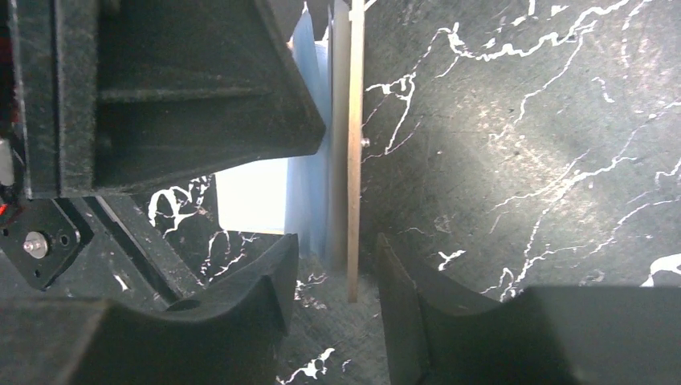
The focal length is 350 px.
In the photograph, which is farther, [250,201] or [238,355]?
[250,201]

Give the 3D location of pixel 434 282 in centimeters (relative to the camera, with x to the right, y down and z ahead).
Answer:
(2.2, 2.0, 8.2)

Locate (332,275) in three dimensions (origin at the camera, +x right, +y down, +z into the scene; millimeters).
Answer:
(-5, 45, 197)

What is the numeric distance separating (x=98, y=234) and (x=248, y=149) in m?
0.204

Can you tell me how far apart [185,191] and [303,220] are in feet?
0.278

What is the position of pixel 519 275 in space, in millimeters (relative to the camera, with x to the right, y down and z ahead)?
(88, 39, 171)

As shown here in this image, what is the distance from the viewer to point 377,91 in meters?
0.176

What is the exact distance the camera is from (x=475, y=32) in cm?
16.1

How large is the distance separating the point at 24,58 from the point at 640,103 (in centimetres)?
20.2

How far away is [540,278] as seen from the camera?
0.168m

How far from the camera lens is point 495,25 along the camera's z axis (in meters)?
0.158

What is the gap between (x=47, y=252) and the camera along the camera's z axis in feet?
0.822

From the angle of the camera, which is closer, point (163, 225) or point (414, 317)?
point (414, 317)

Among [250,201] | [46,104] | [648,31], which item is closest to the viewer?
[46,104]

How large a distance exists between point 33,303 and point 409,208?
0.162 m

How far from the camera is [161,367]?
0.041 meters

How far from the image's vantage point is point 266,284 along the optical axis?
3.50 inches

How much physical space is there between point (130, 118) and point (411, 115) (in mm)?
128

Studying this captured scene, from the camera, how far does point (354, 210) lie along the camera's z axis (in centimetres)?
12.2

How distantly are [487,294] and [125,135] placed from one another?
0.557 feet

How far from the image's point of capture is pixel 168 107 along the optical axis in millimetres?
84

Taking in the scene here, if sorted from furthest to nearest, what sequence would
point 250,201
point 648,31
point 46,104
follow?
point 250,201 → point 648,31 → point 46,104

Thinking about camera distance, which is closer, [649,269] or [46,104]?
[46,104]
